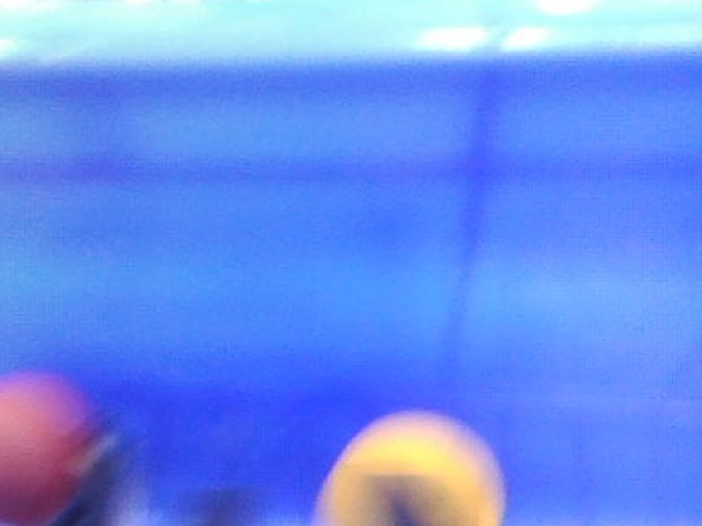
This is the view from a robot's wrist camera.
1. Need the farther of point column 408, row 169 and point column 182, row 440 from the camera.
point column 182, row 440
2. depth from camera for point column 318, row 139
approx. 15.6 centimetres
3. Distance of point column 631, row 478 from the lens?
approx. 25.7 centimetres
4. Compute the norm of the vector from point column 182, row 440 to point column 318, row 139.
approx. 14.5 centimetres
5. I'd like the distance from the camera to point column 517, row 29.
approx. 14.0 centimetres
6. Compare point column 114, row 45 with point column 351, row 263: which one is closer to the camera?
point column 114, row 45
